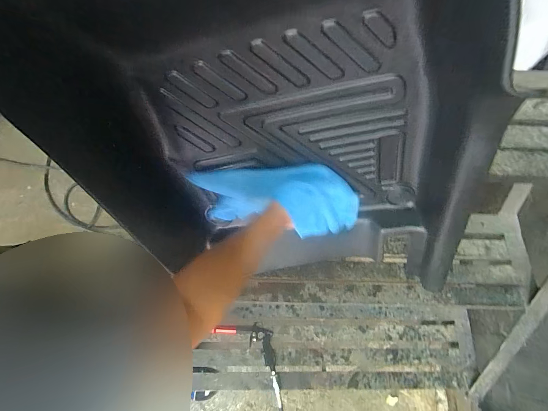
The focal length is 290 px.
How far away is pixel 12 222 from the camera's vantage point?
4.176 feet

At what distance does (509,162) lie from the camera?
1.884 feet

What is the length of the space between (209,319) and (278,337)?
669mm

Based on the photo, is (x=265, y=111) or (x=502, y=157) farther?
(x=502, y=157)

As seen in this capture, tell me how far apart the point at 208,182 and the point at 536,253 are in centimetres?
99.0

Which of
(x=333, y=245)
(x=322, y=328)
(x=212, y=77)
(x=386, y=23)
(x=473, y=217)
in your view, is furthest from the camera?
(x=322, y=328)

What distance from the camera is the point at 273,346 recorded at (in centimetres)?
95.1

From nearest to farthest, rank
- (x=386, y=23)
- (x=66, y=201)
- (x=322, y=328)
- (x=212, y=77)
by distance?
(x=386, y=23) → (x=212, y=77) → (x=322, y=328) → (x=66, y=201)

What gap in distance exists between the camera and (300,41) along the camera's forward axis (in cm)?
39.7

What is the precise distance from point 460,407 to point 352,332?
2.041ft

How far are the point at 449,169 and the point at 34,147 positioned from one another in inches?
67.76

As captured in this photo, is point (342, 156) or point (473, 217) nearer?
point (342, 156)

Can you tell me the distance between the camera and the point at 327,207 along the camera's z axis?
23.03 inches

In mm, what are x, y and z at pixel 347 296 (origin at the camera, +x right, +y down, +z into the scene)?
(187, 231, 741)

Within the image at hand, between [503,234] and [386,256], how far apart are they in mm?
349

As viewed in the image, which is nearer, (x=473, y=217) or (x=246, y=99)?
(x=246, y=99)

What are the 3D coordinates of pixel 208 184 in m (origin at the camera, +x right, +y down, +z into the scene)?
(-0.131, -0.041, 0.582)

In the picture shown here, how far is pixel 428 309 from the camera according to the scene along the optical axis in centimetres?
99.6

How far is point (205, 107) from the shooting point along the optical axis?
485mm

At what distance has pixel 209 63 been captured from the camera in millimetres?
430

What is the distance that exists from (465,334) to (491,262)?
34.2cm

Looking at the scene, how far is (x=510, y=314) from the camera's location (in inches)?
39.93

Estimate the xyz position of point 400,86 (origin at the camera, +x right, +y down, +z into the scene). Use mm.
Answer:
(188, -177, 434)
